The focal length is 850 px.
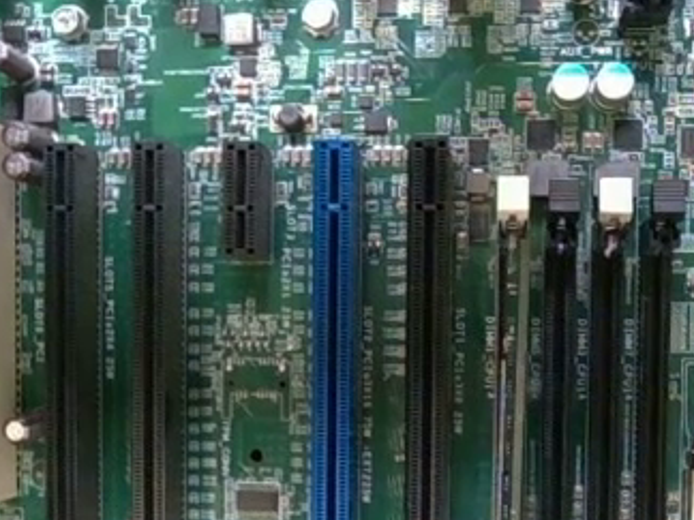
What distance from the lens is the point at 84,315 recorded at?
0.198 meters

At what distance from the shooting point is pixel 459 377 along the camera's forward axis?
18.6 cm

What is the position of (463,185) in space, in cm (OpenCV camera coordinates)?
(2.6, -1.6, 19.0)

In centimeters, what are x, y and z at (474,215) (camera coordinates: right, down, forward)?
(2.9, -1.0, 18.8)

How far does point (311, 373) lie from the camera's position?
0.192 metres

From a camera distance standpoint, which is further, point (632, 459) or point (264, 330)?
point (264, 330)

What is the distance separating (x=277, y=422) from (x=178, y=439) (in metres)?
0.023

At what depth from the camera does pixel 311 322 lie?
0.633 feet

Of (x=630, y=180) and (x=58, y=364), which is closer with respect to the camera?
(x=630, y=180)

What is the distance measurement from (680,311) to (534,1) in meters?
0.076

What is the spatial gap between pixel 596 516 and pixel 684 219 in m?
0.066

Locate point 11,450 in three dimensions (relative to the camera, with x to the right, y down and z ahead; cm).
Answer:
(-7.7, 4.4, 19.9)

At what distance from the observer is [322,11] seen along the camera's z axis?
198mm

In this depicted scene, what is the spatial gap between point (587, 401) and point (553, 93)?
0.067 m

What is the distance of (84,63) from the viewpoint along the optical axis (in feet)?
0.685

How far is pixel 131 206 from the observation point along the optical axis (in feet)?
0.666

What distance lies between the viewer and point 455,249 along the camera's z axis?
18.8 cm

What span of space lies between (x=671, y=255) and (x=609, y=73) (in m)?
0.041

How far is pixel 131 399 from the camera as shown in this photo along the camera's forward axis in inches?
7.82

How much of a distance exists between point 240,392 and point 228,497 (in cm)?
2.5
